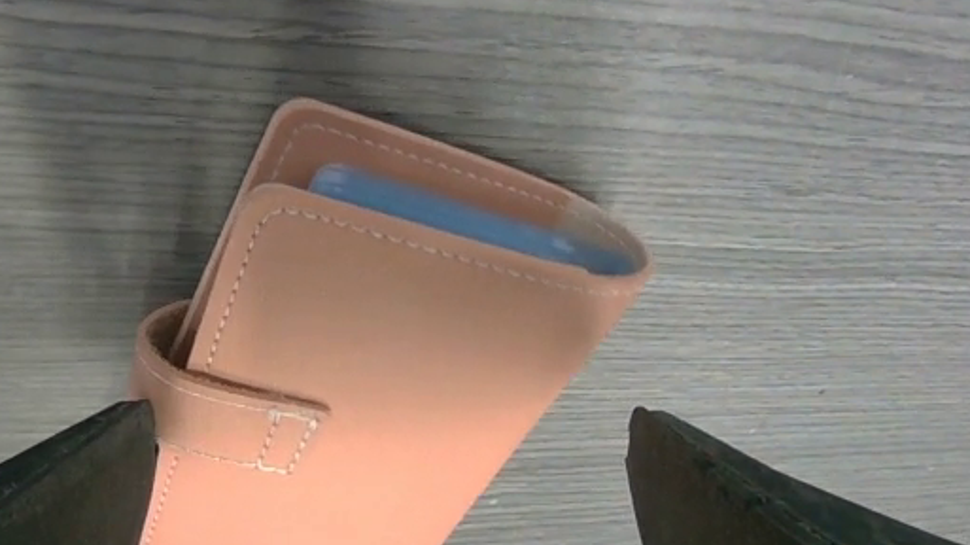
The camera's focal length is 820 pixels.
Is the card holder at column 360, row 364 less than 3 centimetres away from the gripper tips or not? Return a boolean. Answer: True
